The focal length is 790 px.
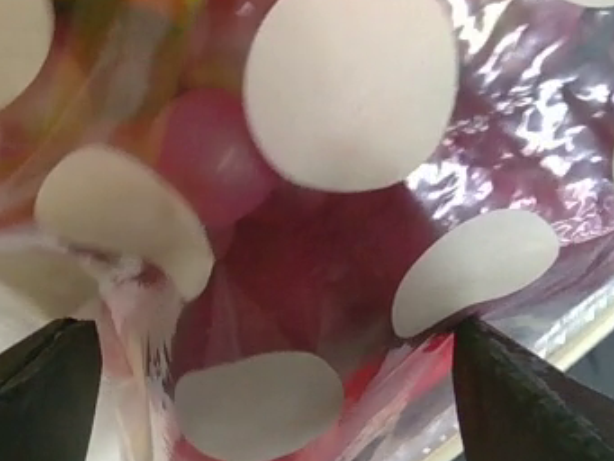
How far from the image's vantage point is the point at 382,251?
0.125 m

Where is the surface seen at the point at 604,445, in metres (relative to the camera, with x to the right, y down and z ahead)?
(0.032, 0.024, 0.086)

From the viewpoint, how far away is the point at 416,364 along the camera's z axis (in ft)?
0.468

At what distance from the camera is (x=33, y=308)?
206 millimetres

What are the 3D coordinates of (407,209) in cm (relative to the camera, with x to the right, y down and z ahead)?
(1.5, -0.3, 12.2)

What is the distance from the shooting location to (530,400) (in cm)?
10.2

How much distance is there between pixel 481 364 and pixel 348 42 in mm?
56

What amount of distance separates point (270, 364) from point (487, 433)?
1.43 inches

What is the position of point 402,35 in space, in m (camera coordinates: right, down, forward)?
(0.013, -0.027, 0.109)

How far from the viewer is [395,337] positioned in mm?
135

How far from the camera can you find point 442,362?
0.146 m

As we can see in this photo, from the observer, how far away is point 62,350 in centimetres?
12.3

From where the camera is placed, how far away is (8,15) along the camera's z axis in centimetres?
10.7

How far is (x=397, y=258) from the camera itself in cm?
12.6
